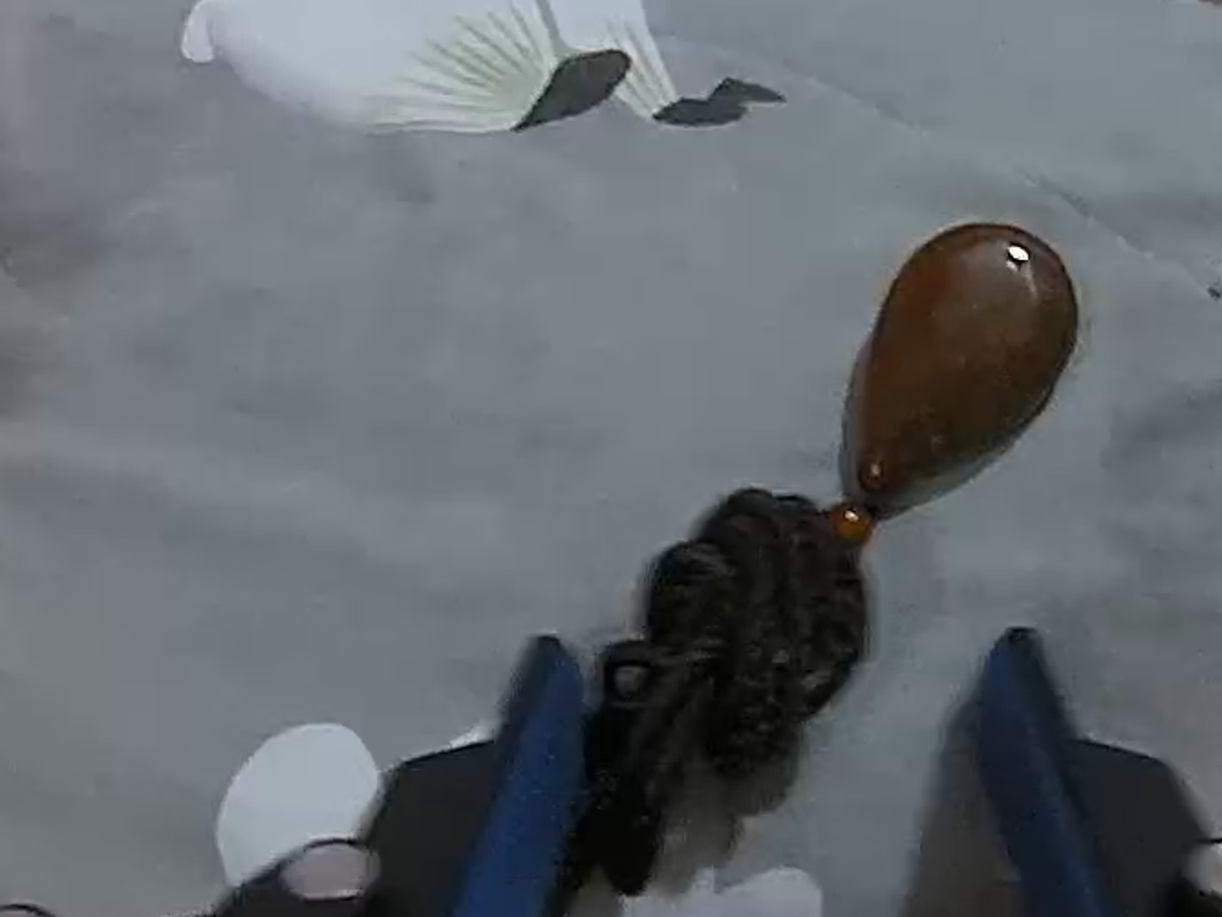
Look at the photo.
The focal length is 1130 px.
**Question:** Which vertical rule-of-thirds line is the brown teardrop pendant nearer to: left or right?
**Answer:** right

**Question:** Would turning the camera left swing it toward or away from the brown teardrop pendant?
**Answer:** away from

